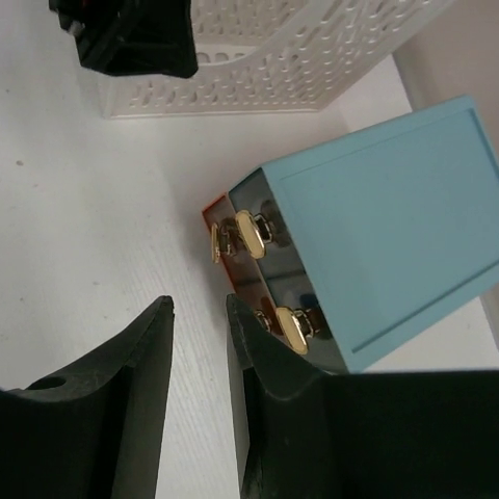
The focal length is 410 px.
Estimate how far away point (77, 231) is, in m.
0.380
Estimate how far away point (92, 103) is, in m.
0.403
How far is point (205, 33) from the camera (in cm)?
44.2
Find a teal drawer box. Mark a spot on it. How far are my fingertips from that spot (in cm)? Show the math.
Where the fingertips would meet: at (199, 305), depth ≈ 14.9 cm
Teal drawer box: at (361, 236), depth ≈ 30.5 cm
Ahead = object depth − fingertip depth = 30.5 − 14.9 = 15.6 cm
Right of the fingertips ≈ 11.5 cm
Down from the fingertips ≈ -3.1 cm
Distance = √(ahead² + right² + down²) = √(15.6² + 11.5² + (-3.1)²) = 19.6 cm
